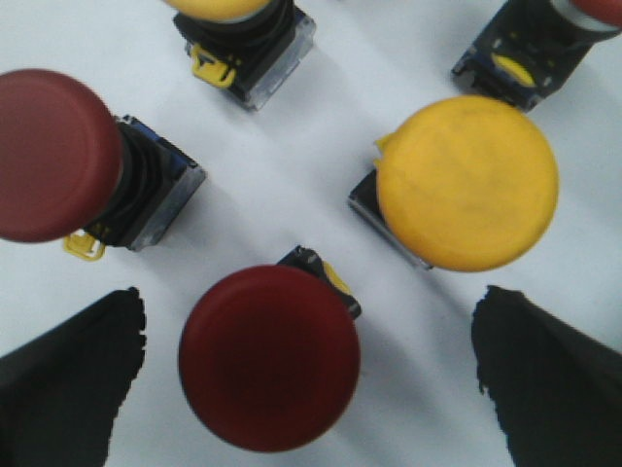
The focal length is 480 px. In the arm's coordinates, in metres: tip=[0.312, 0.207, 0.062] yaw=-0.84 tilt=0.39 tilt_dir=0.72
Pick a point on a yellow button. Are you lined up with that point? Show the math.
Yellow button: pixel (467, 169)
Where the gripper would land: (310, 350)
Gap right in the picture ≈ 0.032 m
Gap up in the picture ≈ 0.043 m
Picture right, in the arm's axes = (cos(yaw), sin(yaw)) = (cos(-0.84), sin(-0.84)) = (0.667, -0.745)
Picture up, in the arm's axes = (-sin(yaw), cos(yaw)) = (0.745, 0.667)
Move = gap right × picture right + gap up × picture up = 0.032 × (0.667, -0.745) + 0.043 × (0.745, 0.667) = (0.053, 0.005) m
New position = tip + move = (0.312, 0.207) + (0.053, 0.005) = (0.365, 0.212) m
Length of the move = √(0.053² + 0.005²) = 0.053 m
Lined up (within 0.02 m)? 0.053 ≥ 0.02, so no
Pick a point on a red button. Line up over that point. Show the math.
Red button: pixel (270, 355)
Where the gripper would land: (310, 350)
Gap right in the picture ≈ -0.009 m
Gap up in the picture ≈ 0.004 m
Picture right, in the arm's axes = (cos(yaw), sin(yaw)) = (cos(-0.84), sin(-0.84)) = (0.667, -0.745)
Picture up, in the arm's axes = (-sin(yaw), cos(yaw)) = (0.745, 0.667)
Move = gap right × picture right + gap up × picture up = -0.009 × (0.667, -0.745) + 0.004 × (0.745, 0.667) = (-0.003, 0.009) m
New position = tip + move = (0.312, 0.207) + (-0.003, 0.009) = (0.309, 0.216) m
Length of the move = √((-0.003)² + 0.009²) = 0.009 m
Lined up before the move (within 0.02 m)? 0.009 < 0.02, so yes
